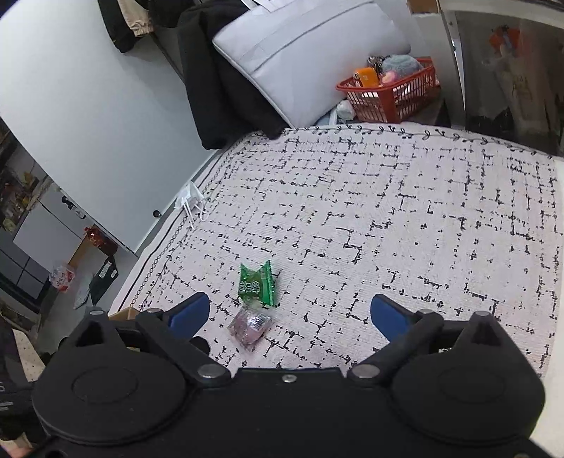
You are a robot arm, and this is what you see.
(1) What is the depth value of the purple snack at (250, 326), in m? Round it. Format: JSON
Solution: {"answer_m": 0.28}
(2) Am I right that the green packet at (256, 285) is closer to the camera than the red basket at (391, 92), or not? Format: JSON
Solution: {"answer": true}
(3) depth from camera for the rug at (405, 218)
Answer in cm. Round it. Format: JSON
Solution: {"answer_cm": 29}
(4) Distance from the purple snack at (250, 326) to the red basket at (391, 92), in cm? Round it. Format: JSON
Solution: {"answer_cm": 41}
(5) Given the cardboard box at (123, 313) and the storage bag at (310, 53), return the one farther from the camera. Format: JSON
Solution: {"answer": "storage bag"}
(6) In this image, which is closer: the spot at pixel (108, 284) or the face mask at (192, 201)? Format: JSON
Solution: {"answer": "face mask at (192, 201)"}
